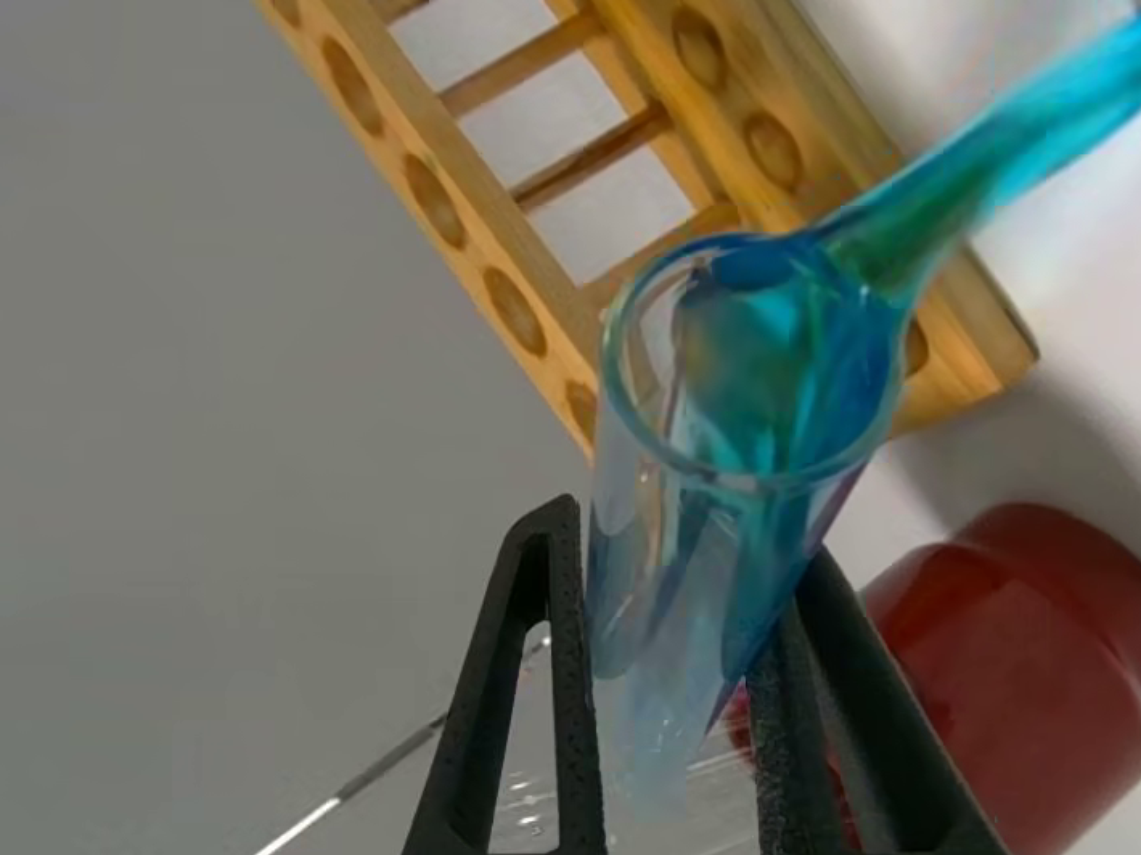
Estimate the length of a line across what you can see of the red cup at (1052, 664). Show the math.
Physical size ≈ 7.2 cm
Edges: (966, 527), (1130, 788)
Size in pixels = √((1130 − 966)² + (788 − 527)²) = 308 px
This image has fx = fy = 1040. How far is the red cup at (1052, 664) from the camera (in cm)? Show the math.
Distance = focal length × physical size / size in pixels = 1040 × 7.2 / 308 = 24.3 cm
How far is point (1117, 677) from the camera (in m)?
0.229
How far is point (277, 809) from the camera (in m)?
0.407
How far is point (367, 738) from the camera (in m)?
0.415
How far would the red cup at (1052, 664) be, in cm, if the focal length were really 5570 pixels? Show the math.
Distance = focal length × physical size / size in pixels = 5570 × 7.2 / 308 = 130.2 cm
